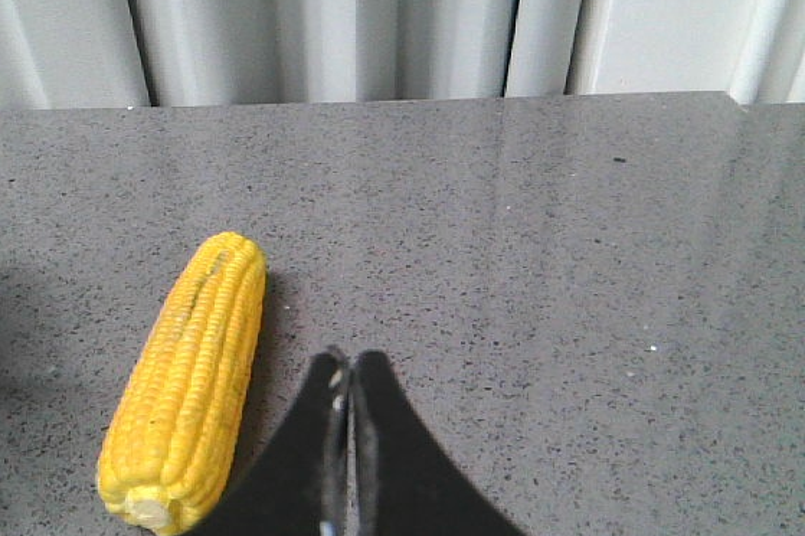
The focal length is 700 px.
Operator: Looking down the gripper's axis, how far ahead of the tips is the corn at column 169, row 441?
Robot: 4.6 in
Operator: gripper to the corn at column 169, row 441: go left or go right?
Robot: Left
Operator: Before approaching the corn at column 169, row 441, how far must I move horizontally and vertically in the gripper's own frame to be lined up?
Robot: Left 2.6 in / down 3.9 in
